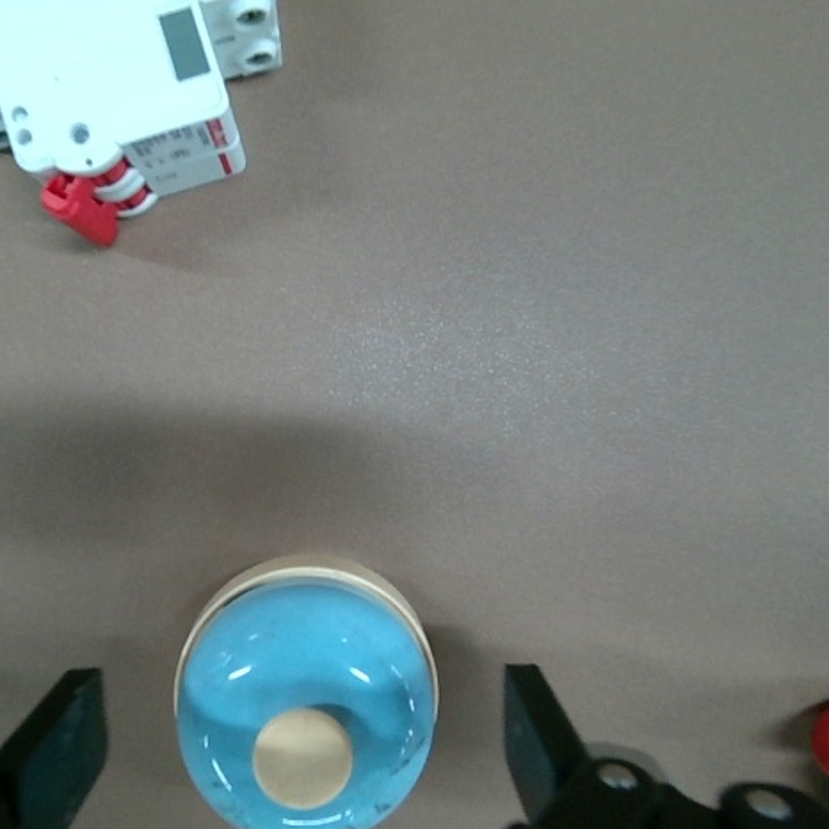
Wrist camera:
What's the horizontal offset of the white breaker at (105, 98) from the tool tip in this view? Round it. Left by 4 cm.
